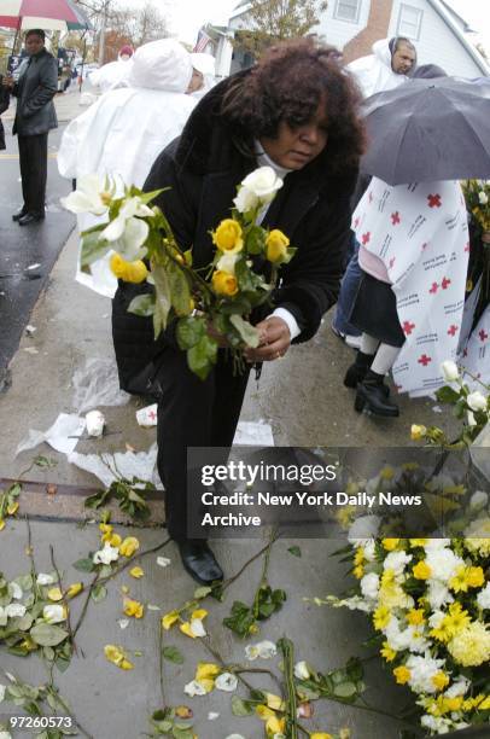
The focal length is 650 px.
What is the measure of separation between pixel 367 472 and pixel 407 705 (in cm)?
77

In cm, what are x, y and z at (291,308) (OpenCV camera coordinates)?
(16, -20, 218)

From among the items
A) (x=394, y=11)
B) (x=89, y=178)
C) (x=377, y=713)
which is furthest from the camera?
(x=394, y=11)

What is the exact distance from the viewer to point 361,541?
2.28 metres

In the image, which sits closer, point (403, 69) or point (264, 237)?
point (264, 237)

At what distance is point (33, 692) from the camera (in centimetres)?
194

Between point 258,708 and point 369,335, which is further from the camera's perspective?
point 369,335

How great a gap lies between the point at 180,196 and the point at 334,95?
20.8 inches

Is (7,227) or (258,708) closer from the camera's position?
(258,708)

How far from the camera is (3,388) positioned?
342 cm

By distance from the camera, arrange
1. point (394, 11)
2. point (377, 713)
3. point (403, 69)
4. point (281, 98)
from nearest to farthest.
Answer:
point (281, 98) < point (377, 713) < point (403, 69) < point (394, 11)

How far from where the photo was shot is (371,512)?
2291 mm

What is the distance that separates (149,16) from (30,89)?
50.3m

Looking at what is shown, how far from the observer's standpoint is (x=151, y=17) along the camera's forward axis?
49.8m

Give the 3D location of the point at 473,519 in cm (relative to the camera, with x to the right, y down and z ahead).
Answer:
(67, 44, 192)

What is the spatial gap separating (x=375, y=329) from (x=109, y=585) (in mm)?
1957

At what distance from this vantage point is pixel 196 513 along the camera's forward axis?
2.46m

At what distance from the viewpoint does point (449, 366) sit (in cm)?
229

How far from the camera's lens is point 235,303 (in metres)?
1.66

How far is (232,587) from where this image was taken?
2428 mm

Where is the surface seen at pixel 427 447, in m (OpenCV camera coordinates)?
(0.65, 0.28, 2.32)

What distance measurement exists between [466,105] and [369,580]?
2276mm

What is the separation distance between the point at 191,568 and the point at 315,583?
480mm
